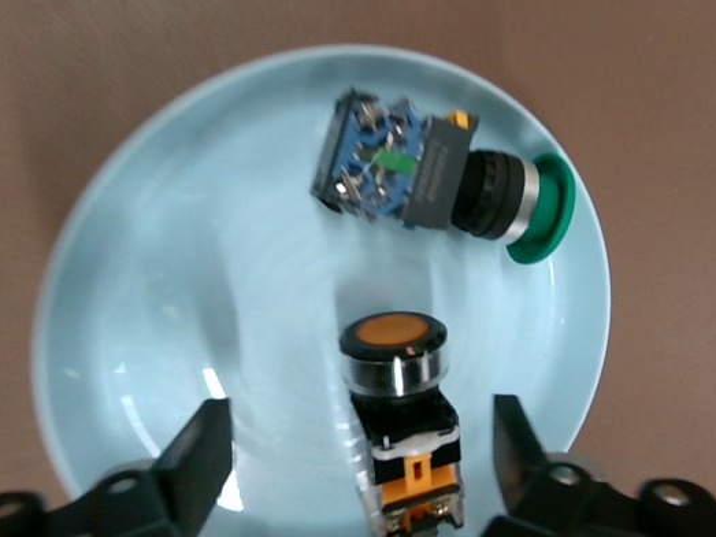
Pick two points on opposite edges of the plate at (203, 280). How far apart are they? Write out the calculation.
True size ~ 18.0 cm
Edge pixels: (43, 291), (608, 291)
Size in pixels = 608 - 43 = 565 px
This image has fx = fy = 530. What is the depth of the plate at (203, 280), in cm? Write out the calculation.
Depth = focal length * true size / size in pixels = 530 * 18.0 / 565 = 16.9 cm
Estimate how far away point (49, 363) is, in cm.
14.2
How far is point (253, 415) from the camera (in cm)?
17.8
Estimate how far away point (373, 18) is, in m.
0.17
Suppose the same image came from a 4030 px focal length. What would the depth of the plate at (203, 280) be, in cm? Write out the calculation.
Depth = focal length * true size / size in pixels = 4030 * 18.0 / 565 = 128.4 cm
